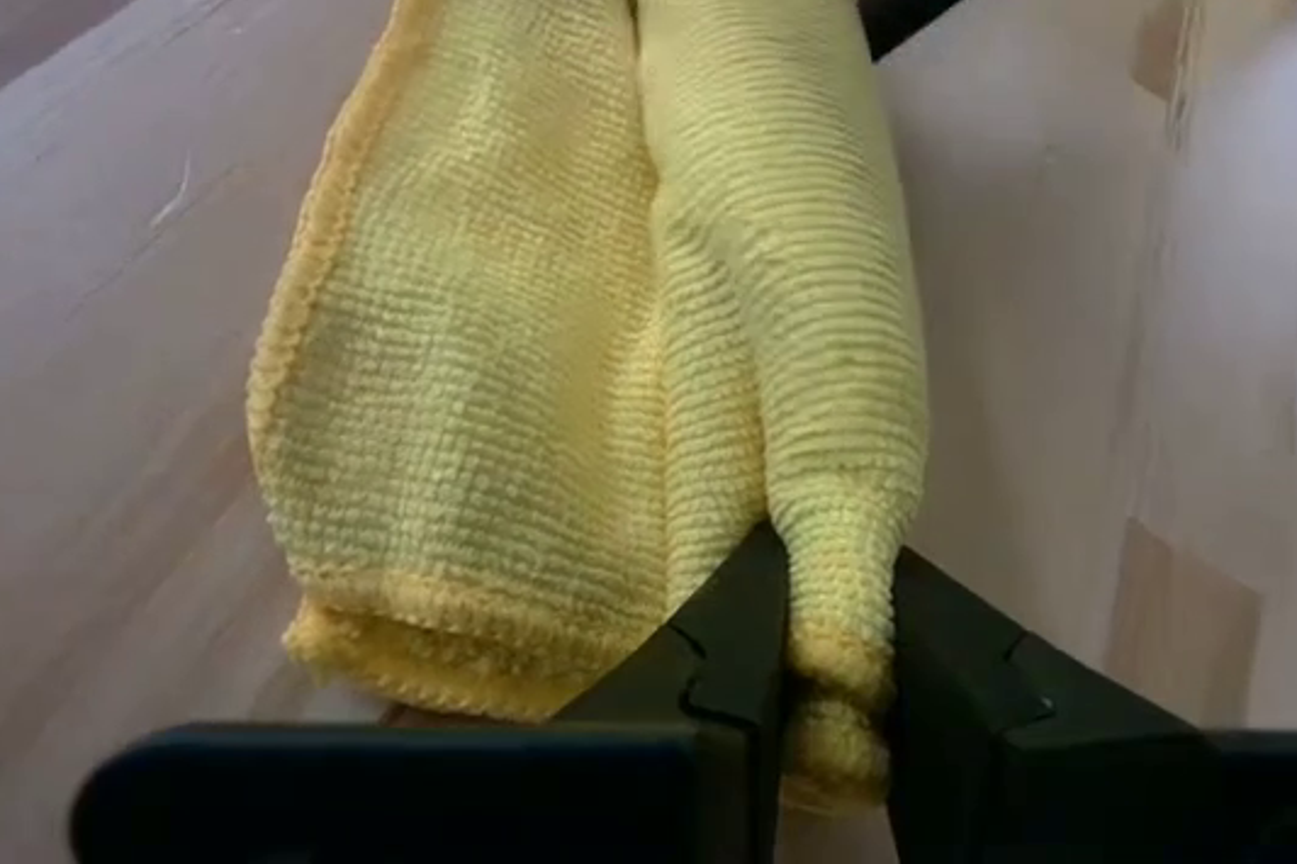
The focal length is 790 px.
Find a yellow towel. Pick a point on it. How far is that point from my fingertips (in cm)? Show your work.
Where the fingertips would meet: pixel (834, 571), depth ≈ 11.0 cm
Yellow towel: pixel (590, 366), depth ≈ 11.5 cm
Forward = object depth − fingertip depth = 11.5 − 11.0 = 0.5 cm
Right of the fingertips ≈ -3.5 cm
Down from the fingertips ≈ -2.9 cm
Total distance = √(forward² + right² + down²) = √(0.5² + (-3.5)² + (-2.9)²) = 4.6 cm
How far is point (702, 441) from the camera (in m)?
0.106
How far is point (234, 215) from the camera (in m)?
0.125
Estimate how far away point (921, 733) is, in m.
0.078
